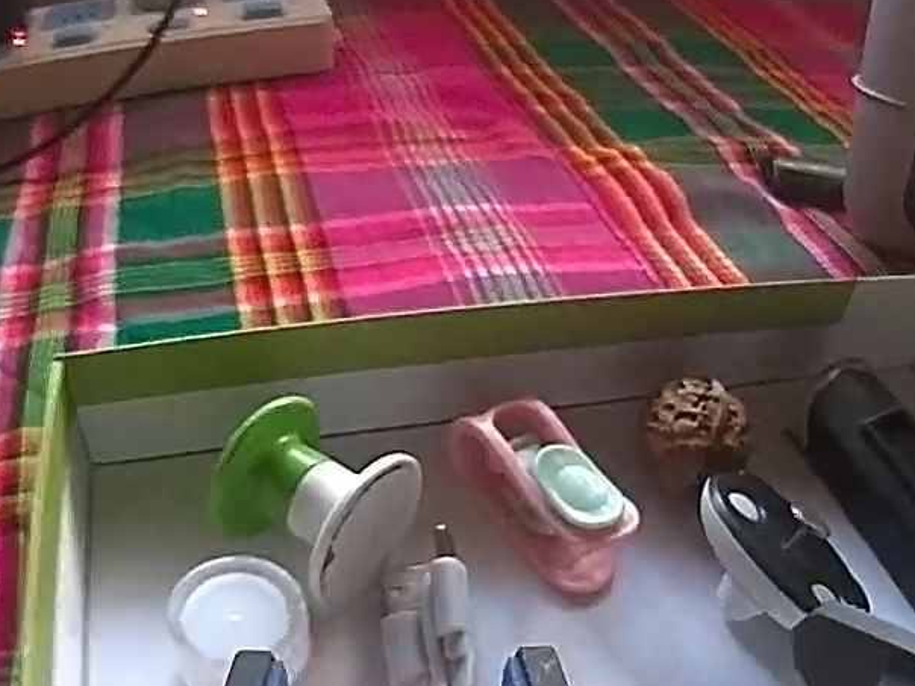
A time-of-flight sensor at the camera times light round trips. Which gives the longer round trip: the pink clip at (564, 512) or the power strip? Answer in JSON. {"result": "the power strip"}
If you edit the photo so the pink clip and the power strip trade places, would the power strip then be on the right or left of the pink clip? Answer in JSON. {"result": "right"}
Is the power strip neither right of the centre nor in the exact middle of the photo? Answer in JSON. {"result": "yes"}
